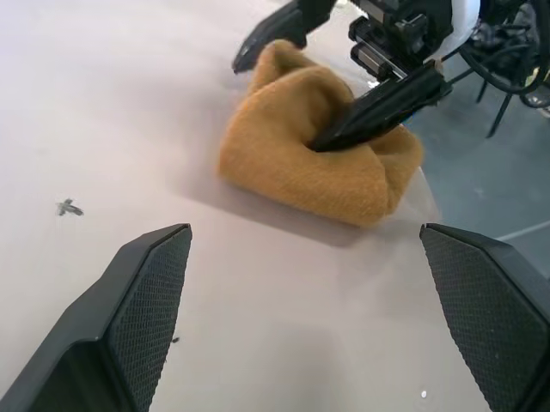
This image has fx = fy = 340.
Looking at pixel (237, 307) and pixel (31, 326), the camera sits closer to pixel (31, 326).
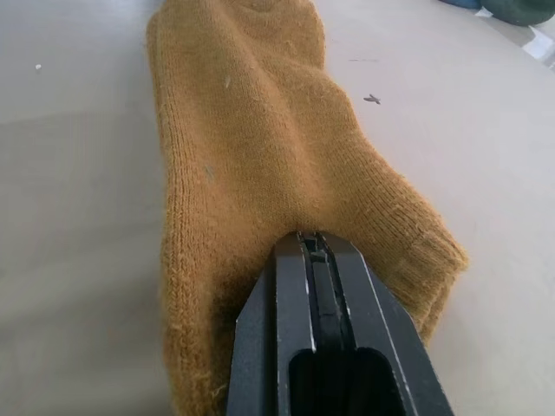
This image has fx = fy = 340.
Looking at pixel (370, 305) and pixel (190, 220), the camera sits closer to pixel (370, 305).
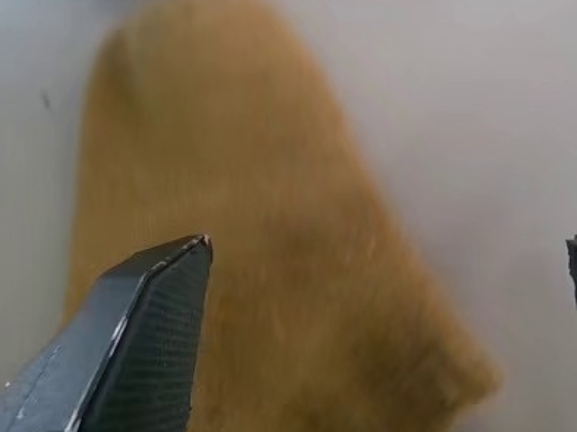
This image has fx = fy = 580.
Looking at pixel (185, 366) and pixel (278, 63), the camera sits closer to pixel (185, 366).
